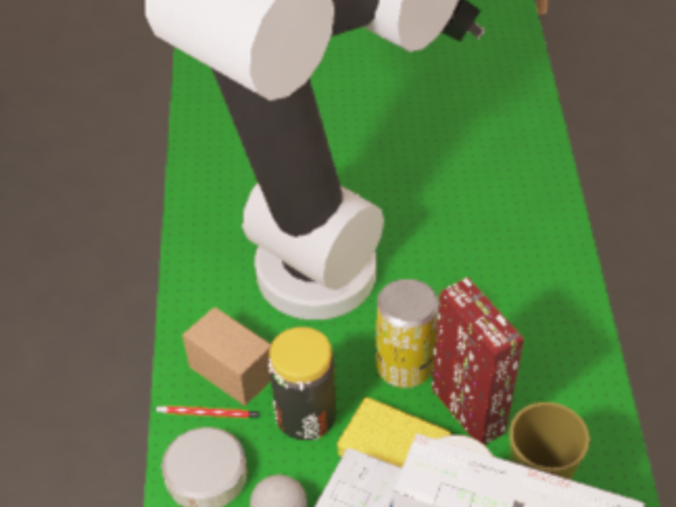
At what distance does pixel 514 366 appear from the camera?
3.544ft

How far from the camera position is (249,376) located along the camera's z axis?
1.190 metres

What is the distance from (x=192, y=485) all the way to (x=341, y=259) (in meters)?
0.301

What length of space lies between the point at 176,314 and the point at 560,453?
1.592 ft

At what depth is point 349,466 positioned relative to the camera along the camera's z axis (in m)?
1.083

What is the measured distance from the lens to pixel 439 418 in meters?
1.201

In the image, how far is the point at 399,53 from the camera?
1618mm

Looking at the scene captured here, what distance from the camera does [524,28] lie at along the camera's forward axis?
5.428 ft

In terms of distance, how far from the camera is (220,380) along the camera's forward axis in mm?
1221

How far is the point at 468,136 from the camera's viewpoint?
1500mm

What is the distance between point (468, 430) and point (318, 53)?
0.448 metres

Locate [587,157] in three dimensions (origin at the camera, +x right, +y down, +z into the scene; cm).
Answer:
(57.0, -22.1, 246.1)

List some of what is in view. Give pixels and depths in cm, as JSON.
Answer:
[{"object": "box", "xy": [228, 355], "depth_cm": 118.8}, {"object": "cup", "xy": [547, 439], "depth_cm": 111.3}]

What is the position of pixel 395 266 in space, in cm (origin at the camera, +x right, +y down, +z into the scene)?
(7.1, 1.5, 135.0)

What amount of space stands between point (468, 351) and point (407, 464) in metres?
0.274
